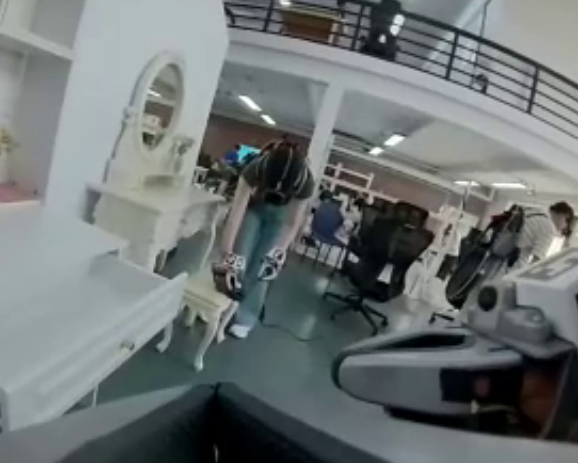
Can you tell if the point at (124, 182) is closer to the camera than the point at (453, 412)?
Answer:
no
Could you estimate how far the point at (1, 62) is from the camera? Give it in metres.
Answer:
0.73
Tell me: the point at (120, 26) or the point at (295, 124), which is nearer the camera?
Answer:
point at (120, 26)
Compute the depth of the point at (408, 176) in camera coordinates. Give it in metres.
Answer:
5.49
If you stretched a string from the point at (376, 276) straight to the point at (124, 182), how long would it be? Give it in metres.
Answer:
2.10
